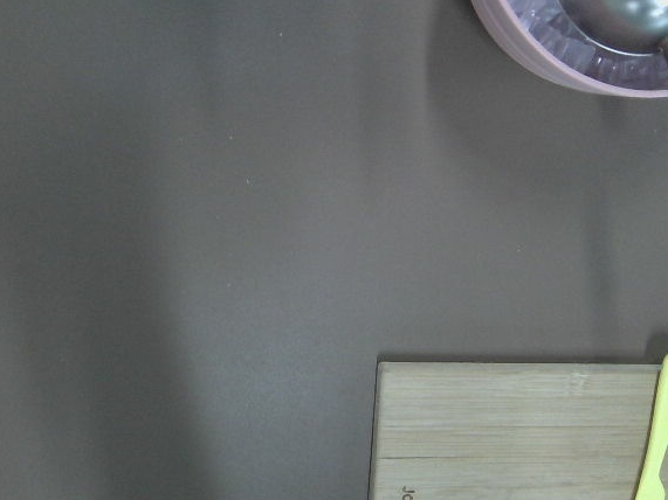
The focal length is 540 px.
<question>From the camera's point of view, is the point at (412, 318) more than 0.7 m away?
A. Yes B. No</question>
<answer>B</answer>
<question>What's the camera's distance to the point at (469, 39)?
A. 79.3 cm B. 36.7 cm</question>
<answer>B</answer>
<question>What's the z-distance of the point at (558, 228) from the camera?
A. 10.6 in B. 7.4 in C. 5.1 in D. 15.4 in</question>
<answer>D</answer>
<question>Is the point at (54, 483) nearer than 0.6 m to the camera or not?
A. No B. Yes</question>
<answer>B</answer>
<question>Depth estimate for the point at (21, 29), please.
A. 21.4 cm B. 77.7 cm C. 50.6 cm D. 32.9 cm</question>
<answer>D</answer>
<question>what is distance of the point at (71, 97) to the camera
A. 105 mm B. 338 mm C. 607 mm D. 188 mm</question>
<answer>B</answer>
